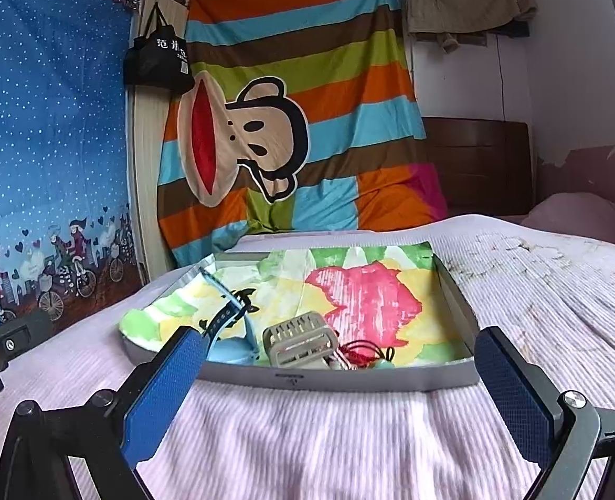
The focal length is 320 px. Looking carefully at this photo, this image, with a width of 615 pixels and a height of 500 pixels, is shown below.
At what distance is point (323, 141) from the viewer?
1502mm

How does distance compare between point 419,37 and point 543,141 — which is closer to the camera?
point 543,141

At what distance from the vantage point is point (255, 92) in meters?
1.541

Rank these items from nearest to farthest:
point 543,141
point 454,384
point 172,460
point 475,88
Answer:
point 172,460 < point 454,384 < point 543,141 < point 475,88

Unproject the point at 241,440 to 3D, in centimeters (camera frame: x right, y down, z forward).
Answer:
(-5.3, 14.5, 21.1)

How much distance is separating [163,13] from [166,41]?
1.048 feet

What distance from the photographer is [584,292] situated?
26.7cm

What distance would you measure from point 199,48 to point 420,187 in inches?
54.13

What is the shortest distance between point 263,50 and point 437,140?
3.496ft

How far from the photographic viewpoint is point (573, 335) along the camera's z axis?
0.223 metres

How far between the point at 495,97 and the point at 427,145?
516 millimetres

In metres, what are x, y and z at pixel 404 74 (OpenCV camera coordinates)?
(0.497, -0.922, 1.456)

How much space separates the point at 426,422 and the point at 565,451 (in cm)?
18.6

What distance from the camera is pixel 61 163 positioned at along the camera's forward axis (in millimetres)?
796

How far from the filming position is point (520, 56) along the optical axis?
1.326 metres

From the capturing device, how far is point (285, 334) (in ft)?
0.870

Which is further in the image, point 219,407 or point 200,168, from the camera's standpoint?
point 200,168

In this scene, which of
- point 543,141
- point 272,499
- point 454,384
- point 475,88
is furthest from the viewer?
point 475,88

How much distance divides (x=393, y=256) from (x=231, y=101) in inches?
55.26

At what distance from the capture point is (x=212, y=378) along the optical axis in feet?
0.884

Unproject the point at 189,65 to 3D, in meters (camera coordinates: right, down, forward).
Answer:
(-0.572, -0.851, 1.261)

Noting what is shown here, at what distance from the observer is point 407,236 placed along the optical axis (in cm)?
54.2

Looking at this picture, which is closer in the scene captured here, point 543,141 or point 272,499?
point 272,499
